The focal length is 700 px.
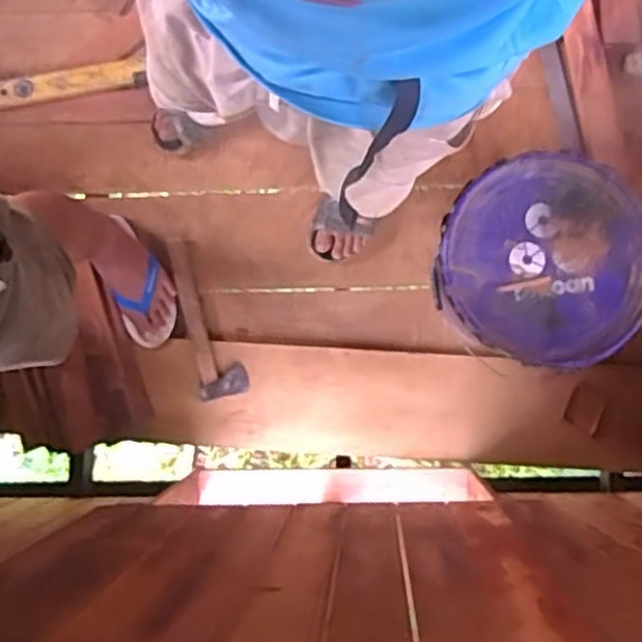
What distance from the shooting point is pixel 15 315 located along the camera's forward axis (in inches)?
27.45

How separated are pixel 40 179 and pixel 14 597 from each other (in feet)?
3.192

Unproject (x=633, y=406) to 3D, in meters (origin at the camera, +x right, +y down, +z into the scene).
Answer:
(0.583, 0.152, 1.319)

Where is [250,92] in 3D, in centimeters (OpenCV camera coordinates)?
(-6.2, -20.4, 60.4)

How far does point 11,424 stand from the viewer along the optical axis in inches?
53.42

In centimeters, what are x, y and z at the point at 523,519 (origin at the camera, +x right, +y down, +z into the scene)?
(24.3, 23.0, 87.2)

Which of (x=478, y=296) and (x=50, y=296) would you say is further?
(x=478, y=296)

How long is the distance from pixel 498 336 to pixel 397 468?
0.434 meters

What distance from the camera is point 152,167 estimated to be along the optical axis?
141.3cm

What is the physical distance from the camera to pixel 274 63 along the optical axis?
49.5cm

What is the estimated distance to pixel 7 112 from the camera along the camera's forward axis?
143.1 cm

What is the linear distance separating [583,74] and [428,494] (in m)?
0.837

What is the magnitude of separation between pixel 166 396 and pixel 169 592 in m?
0.733

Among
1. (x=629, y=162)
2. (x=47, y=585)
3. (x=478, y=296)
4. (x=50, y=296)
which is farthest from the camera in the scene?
(x=629, y=162)

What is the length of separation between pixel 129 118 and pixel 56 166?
0.177 meters

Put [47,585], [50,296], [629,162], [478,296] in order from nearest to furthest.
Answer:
[47,585] → [50,296] → [478,296] → [629,162]

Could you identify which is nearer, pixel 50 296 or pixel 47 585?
pixel 47 585

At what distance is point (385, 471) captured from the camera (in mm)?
1318

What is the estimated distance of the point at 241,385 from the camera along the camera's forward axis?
1372 mm

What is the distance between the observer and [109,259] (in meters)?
1.372

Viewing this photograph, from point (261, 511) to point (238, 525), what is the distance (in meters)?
0.062

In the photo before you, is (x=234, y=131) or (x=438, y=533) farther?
(x=234, y=131)

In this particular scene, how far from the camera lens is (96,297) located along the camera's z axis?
1359mm
